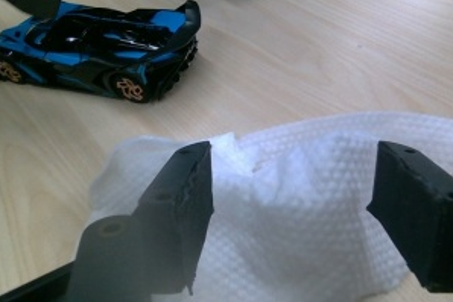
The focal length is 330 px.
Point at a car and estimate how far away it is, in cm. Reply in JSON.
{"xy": [101, 50], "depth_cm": 19.1}
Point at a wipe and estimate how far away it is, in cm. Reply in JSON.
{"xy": [300, 255], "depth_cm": 12.1}
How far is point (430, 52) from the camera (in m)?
0.22
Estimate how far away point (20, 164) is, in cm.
17.4
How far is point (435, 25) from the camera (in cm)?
24.1
